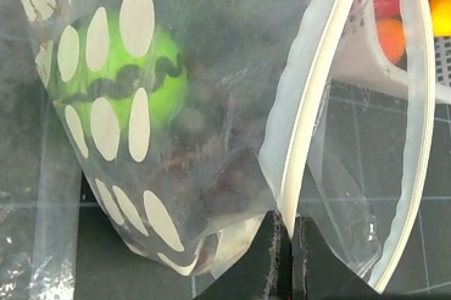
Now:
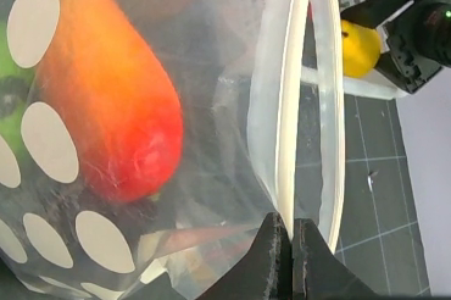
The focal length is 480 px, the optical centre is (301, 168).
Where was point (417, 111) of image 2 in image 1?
out of view
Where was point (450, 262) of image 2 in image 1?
out of view
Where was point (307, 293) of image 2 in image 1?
on the gripper
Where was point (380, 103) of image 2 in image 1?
out of view
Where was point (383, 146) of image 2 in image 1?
out of view
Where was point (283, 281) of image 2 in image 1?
on the gripper
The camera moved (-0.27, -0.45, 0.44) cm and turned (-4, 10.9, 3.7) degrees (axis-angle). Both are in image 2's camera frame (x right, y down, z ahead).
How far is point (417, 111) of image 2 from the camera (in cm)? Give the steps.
Same point in image 1: out of view, so can't triangulate
Depth by eye ≈ 82.2 cm
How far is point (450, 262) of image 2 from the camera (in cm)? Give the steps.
Same point in image 1: out of view, so can't triangulate
Depth by eye ≈ 81.4 cm
